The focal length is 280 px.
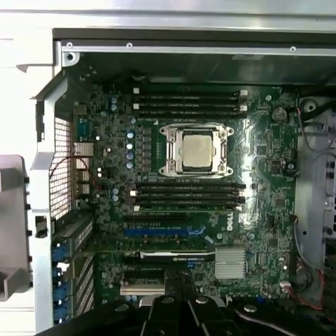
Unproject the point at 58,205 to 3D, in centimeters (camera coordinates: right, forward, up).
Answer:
(-12.1, 30.1, -4.1)

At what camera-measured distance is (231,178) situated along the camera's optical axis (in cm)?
39.3

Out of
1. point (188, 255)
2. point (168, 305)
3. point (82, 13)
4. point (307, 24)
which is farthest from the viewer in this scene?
point (307, 24)

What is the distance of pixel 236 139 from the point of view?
0.390 m

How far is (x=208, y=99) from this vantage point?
15.07 inches

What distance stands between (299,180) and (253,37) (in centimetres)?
25.3

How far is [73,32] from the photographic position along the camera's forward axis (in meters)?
0.225

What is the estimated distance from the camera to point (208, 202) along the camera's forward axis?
1.278 feet

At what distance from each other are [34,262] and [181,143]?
229 mm

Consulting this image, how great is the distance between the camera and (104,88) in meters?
0.378

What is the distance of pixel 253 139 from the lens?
1.285 ft

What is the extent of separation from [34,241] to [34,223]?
1.5cm

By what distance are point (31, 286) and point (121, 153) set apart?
24.5 centimetres

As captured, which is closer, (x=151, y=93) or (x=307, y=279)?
(x=151, y=93)

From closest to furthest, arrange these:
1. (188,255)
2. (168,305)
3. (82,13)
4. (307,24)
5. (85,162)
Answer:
(168,305)
(188,255)
(85,162)
(82,13)
(307,24)

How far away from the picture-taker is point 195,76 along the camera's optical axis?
1.145ft

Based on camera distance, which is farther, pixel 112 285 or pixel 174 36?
pixel 112 285

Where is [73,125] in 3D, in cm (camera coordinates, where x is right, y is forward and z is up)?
(-12.1, 35.0, 5.4)

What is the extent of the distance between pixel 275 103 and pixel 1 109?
388mm

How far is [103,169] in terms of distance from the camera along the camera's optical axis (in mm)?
383

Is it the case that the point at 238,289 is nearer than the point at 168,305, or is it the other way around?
the point at 168,305

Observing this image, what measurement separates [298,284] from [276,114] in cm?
25.0

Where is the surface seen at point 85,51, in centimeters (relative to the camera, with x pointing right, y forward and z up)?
(-6.9, 22.9, 9.7)
